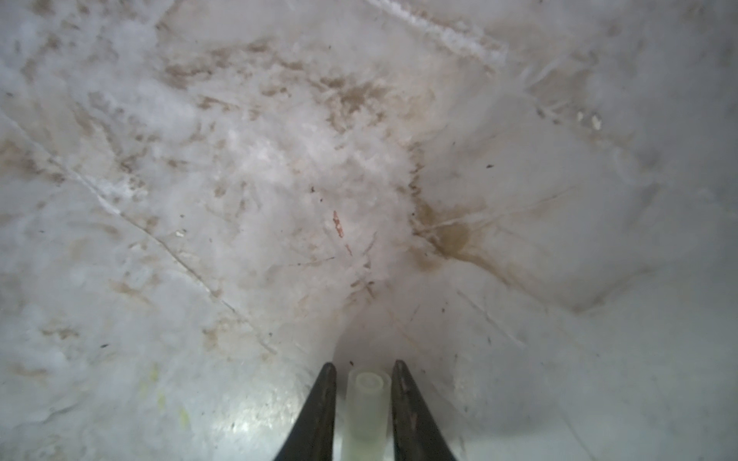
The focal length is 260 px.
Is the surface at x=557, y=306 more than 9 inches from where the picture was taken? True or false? false
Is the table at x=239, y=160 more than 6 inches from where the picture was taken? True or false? false
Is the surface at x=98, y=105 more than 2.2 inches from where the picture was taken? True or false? true
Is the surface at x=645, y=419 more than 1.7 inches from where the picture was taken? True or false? true
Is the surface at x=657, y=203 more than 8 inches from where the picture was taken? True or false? false
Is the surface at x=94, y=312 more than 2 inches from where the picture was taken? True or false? true
